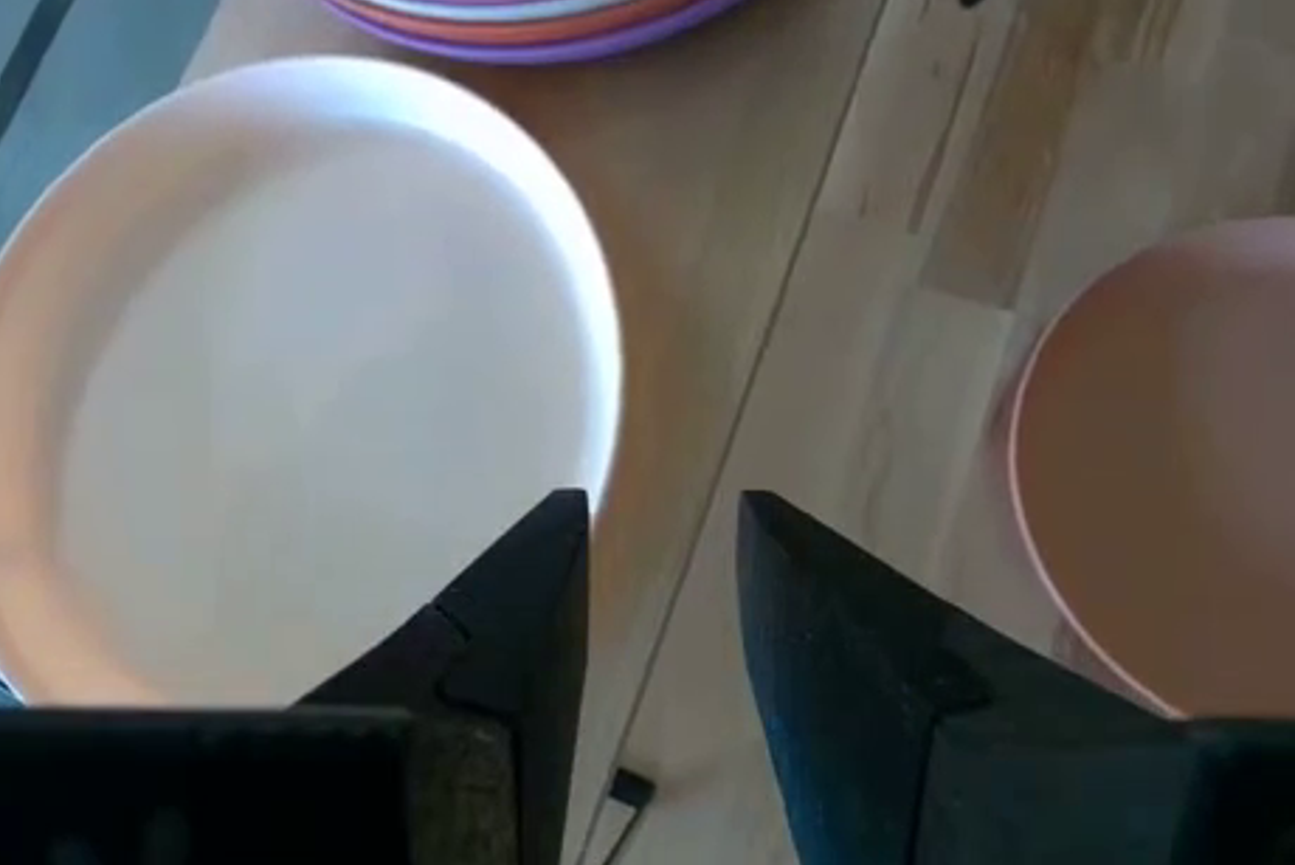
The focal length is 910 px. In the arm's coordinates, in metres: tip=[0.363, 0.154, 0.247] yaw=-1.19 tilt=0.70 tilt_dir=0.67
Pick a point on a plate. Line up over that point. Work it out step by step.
Plate: at (288, 370)
Where the gripper would land: (775, 626)
Offset right in the image ≈ -0.120 m
Offset up in the image ≈ 0.061 m
Image right, in the arm's axes = (cos(yaw), sin(yaw)) = (cos(-1.19), sin(-1.19)) = (0.372, -0.928)
Image up, in the arm's axes = (-sin(yaw), cos(yaw)) = (0.928, 0.372)
Move = offset right × image right + offset up × image up = -0.120 × (0.372, -0.928) + 0.061 × (0.928, 0.372) = (0.012, 0.134) m
Goal = tip + move = (0.363, 0.154) + (0.012, 0.134) = (0.375, 0.288) m
Length of the move = √(0.012² + 0.134²) = 0.135 m
Lined up to begin with (within 0.02 m)? 0.135 ≥ 0.02, so no
